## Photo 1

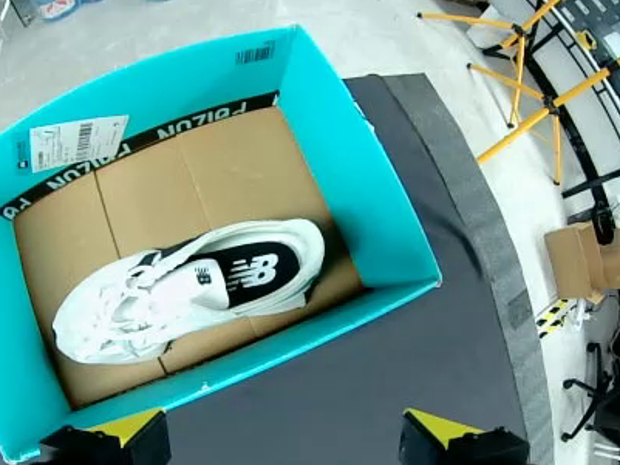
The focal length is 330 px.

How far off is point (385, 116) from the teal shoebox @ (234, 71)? 24.9 centimeters
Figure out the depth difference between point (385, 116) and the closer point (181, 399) 29.3 centimeters
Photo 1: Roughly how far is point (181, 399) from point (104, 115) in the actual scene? 28.0 centimeters
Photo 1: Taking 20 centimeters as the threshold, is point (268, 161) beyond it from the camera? Yes
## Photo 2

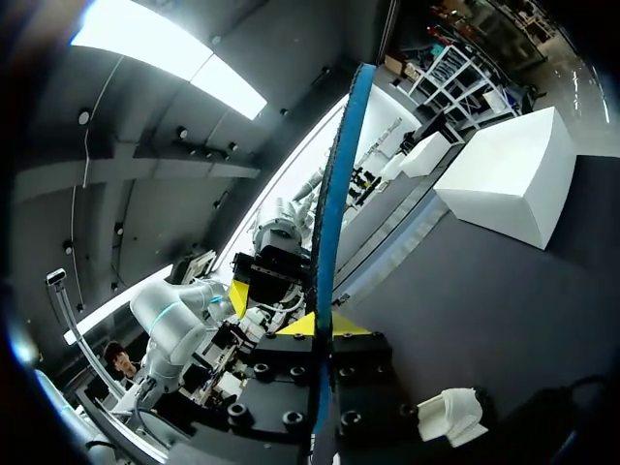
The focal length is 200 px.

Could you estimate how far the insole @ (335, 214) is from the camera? 7.8 centimeters
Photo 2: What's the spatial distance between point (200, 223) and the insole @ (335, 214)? 540.1 centimeters
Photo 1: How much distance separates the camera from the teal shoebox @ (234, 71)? 31.4 centimeters
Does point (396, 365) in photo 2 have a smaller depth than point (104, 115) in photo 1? No
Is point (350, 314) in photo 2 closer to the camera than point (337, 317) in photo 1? No
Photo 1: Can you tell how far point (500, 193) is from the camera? 149.8 centimeters
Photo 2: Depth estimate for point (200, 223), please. 445.0 centimeters
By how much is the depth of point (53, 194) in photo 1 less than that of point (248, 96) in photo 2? 130.0 centimeters
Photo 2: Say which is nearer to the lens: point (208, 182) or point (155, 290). Point (155, 290)
